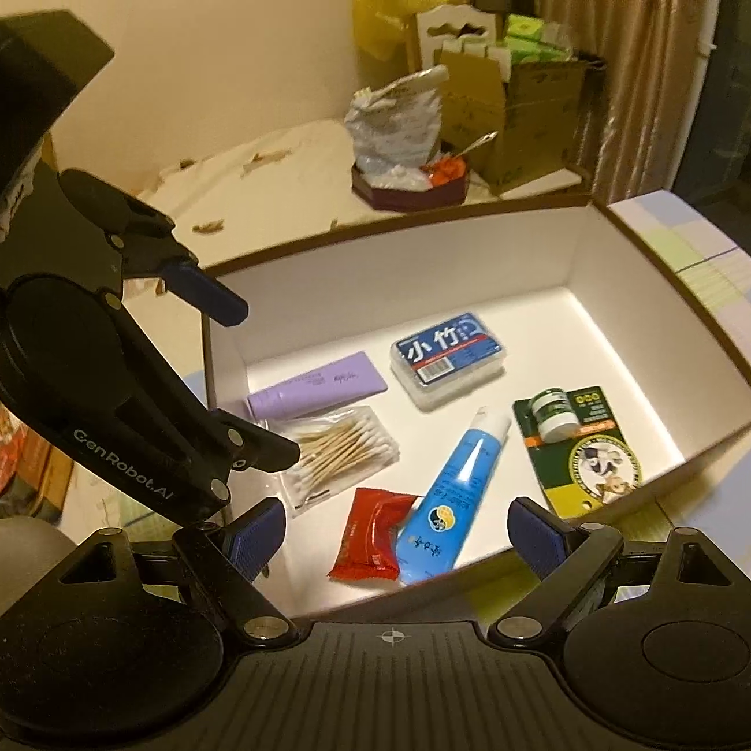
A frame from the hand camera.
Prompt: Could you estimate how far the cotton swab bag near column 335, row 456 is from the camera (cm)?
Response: 31.4cm

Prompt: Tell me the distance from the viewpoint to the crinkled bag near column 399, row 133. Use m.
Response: 0.972m

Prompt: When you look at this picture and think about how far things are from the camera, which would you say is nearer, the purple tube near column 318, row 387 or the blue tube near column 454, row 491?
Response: The blue tube

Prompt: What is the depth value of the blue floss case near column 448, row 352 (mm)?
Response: 345mm

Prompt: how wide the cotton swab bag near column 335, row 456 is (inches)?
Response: 3.2in

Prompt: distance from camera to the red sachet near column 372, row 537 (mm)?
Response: 262mm

